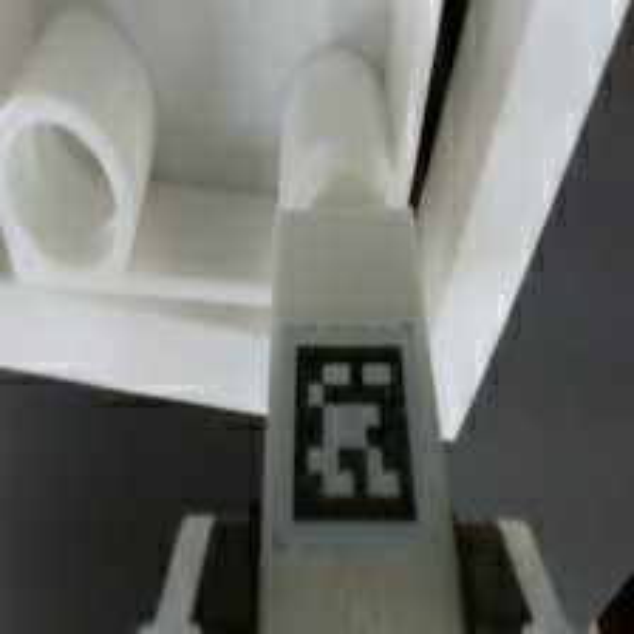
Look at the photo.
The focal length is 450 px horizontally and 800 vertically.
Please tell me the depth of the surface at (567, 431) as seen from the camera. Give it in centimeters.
That's 19.9cm.
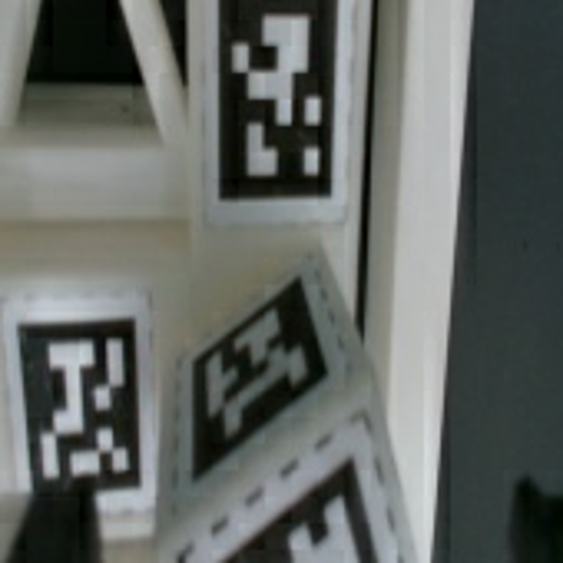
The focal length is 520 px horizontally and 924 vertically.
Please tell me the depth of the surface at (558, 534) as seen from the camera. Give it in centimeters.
That's 7.7cm.
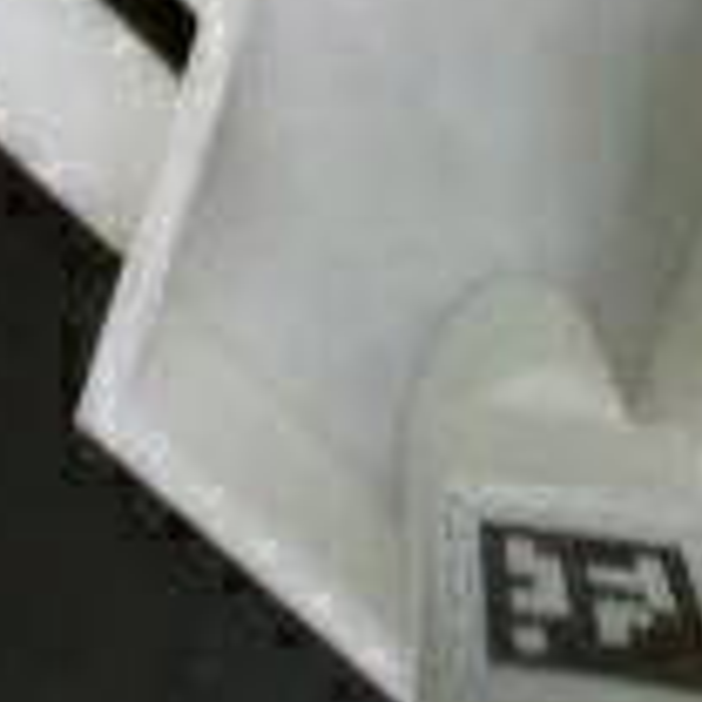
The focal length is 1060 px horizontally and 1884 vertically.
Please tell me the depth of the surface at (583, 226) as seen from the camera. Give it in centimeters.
That's 15.1cm.
